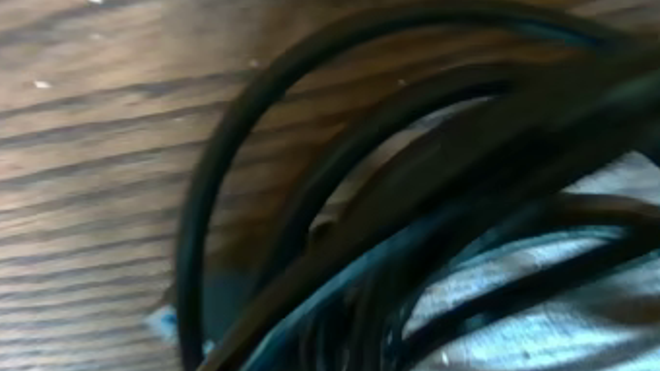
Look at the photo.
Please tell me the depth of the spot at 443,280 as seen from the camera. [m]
0.113m
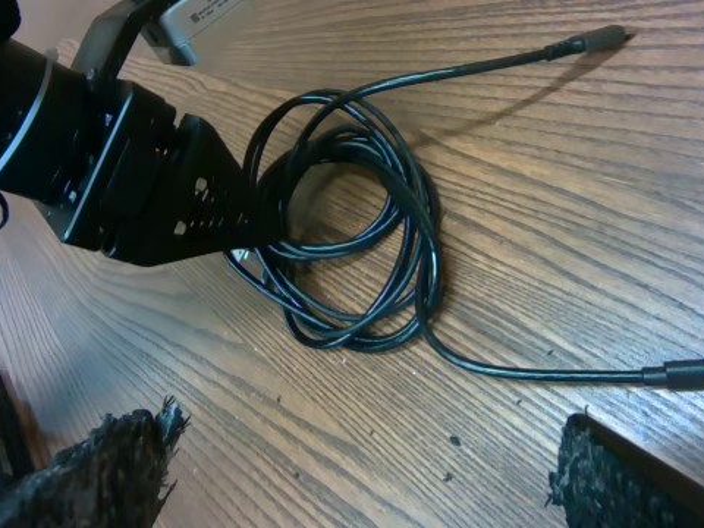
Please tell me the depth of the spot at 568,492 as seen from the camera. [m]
0.089m
